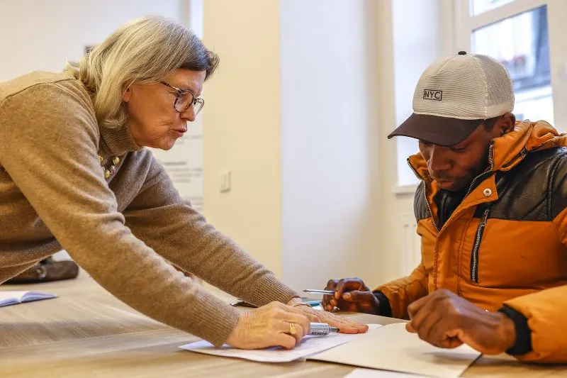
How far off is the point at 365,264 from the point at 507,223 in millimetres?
1759

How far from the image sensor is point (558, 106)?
7.17 feet

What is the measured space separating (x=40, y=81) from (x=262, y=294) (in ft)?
2.01

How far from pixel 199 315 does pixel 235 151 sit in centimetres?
212

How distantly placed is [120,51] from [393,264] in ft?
6.75

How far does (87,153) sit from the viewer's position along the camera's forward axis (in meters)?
0.96

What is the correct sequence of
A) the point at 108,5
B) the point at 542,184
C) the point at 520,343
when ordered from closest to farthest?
1. the point at 520,343
2. the point at 542,184
3. the point at 108,5

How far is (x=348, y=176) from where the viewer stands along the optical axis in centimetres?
287

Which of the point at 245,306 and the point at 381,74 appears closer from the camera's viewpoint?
the point at 245,306

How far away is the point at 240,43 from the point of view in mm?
2980

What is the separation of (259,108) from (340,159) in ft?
1.55

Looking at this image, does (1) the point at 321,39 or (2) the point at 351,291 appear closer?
(2) the point at 351,291

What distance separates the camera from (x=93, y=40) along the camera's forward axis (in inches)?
168

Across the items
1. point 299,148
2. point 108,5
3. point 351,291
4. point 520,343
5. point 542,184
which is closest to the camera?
point 520,343

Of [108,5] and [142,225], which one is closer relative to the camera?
[142,225]

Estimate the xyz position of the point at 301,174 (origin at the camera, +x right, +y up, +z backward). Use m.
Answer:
(0.09, 0.07, -2.74)

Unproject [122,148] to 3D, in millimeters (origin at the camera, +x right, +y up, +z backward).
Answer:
(-335, 84, -1201)

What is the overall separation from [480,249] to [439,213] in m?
0.16

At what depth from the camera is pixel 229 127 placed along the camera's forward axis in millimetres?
3021

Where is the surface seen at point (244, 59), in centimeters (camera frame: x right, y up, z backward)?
(-20, 66, -294)

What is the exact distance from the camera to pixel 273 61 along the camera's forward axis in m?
2.74

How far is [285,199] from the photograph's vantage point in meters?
2.68

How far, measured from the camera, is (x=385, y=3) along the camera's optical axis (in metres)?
2.90
